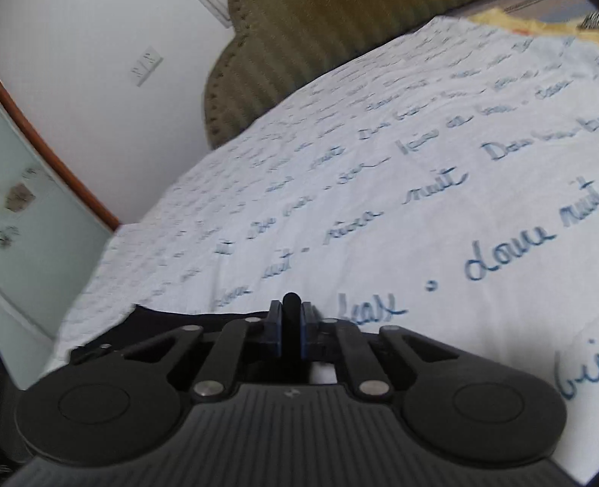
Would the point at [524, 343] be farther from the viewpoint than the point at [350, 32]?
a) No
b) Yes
a
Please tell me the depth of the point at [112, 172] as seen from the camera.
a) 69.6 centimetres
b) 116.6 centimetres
b
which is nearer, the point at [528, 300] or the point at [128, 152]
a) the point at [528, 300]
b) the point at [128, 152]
a
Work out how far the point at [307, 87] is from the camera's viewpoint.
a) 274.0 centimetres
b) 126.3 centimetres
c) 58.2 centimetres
c
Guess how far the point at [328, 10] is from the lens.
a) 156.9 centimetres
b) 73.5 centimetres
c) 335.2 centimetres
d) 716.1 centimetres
b
